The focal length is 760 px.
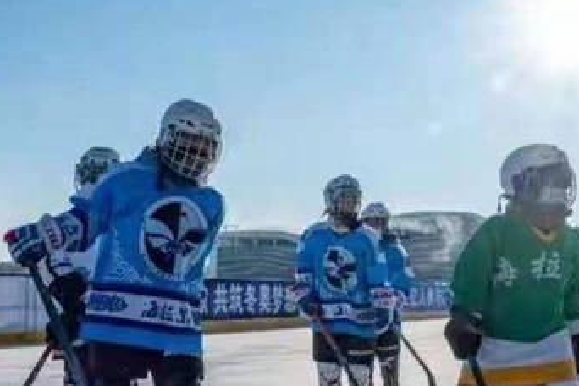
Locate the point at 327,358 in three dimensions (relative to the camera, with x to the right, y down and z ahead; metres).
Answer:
(0.31, 1.32, 5.99)

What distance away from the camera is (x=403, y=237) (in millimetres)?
8978

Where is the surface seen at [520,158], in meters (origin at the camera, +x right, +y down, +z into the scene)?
(1.10, -0.16, 3.66)

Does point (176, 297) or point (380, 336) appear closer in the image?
point (176, 297)

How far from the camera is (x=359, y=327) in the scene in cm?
616

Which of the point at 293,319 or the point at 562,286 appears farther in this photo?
the point at 293,319

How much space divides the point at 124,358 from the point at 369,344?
3399 mm

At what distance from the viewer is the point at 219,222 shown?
3432 millimetres

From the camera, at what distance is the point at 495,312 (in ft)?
11.5

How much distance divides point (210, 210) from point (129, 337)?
0.66 meters

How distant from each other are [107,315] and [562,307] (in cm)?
216

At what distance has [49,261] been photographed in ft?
13.2

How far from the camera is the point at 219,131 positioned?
11.3 feet

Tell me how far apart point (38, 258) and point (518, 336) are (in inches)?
84.5

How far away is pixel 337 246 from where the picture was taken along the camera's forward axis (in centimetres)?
631

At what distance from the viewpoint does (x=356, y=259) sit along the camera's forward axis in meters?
6.30

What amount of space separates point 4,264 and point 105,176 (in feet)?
252

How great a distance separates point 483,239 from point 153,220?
1.50 metres

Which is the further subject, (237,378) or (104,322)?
(237,378)

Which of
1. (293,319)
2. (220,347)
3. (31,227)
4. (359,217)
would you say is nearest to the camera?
(31,227)

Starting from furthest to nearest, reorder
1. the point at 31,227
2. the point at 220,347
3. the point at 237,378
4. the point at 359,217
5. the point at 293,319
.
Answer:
the point at 293,319 > the point at 220,347 > the point at 237,378 > the point at 359,217 > the point at 31,227

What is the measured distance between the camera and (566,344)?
3.48 m

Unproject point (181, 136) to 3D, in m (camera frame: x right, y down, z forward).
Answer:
(-0.47, -0.24, 3.33)
